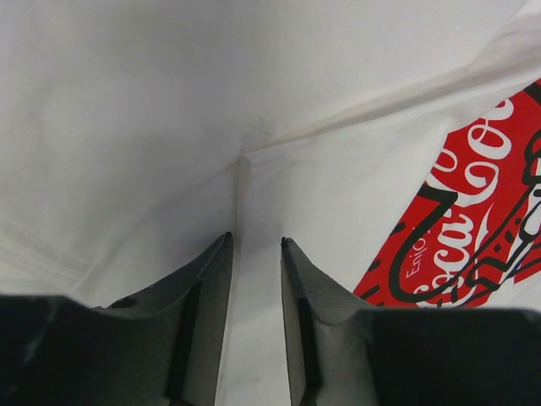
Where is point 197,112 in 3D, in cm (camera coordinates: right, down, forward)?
(-2.7, -3.5, 12.5)

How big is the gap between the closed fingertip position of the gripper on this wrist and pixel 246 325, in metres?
0.06

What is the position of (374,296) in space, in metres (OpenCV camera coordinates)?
(0.071, 0.062, 0.223)

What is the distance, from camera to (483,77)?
0.534ft

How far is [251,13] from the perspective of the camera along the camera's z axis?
0.387 feet

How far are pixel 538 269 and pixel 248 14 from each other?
350 mm

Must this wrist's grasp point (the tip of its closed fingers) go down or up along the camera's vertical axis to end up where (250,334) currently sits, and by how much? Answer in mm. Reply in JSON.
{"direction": "down", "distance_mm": 55}

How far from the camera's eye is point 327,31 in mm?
130

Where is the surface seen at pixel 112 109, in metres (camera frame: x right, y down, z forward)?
(-0.055, -0.033, 0.114)

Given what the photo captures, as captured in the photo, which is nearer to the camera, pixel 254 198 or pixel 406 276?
pixel 254 198

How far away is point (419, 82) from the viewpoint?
152 millimetres

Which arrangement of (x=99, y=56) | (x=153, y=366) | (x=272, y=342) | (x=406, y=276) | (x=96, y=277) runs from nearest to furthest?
(x=153, y=366)
(x=99, y=56)
(x=96, y=277)
(x=272, y=342)
(x=406, y=276)

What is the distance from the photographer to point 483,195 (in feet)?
0.73

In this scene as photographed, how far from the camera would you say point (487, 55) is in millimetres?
160

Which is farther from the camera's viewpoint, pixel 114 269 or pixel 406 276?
pixel 406 276

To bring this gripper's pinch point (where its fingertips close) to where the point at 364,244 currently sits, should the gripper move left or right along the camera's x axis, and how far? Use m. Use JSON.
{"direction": "right", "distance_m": 0.060}

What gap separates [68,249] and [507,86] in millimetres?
216

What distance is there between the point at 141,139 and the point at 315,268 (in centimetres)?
7.8

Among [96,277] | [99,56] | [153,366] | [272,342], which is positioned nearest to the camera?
[153,366]

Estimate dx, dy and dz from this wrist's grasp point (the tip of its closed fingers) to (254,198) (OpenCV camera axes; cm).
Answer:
(-0.1, -2.1, 0.0)

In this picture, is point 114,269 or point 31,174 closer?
point 31,174

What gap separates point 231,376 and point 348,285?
9.0cm

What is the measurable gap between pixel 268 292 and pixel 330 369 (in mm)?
134

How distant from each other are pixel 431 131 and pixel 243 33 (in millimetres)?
105

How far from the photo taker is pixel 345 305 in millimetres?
75

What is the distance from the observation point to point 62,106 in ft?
0.36

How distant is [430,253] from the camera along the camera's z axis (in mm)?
228
